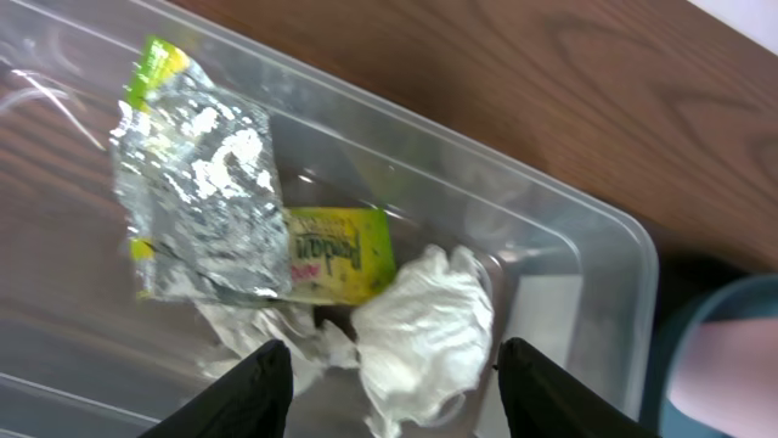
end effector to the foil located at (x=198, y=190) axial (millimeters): 72
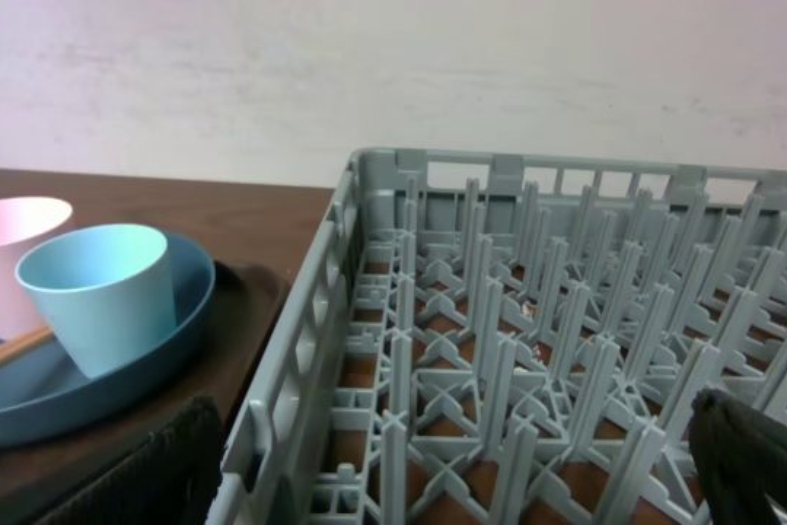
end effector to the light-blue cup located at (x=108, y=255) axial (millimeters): 207
